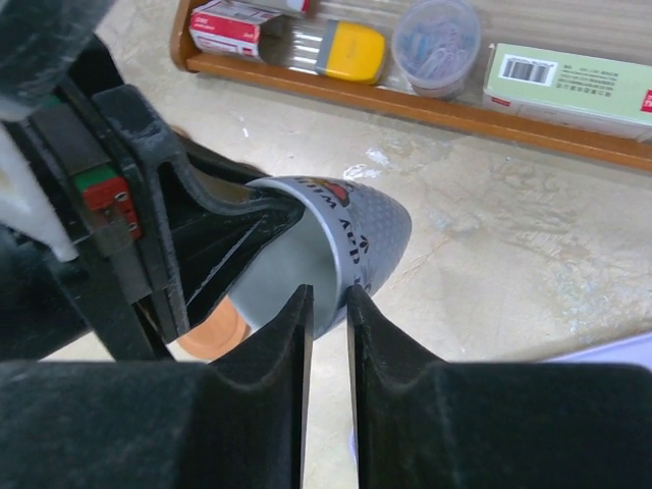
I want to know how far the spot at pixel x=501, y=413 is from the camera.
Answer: 3.2 centimetres
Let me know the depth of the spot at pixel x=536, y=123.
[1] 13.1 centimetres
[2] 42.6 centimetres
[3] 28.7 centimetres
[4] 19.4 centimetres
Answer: 3
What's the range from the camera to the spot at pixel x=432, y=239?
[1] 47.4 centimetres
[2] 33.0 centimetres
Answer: 2
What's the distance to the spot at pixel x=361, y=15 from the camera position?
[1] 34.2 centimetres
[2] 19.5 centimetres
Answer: 1
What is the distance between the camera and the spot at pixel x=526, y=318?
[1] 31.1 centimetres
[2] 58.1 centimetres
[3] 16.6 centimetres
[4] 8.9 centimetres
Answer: 1
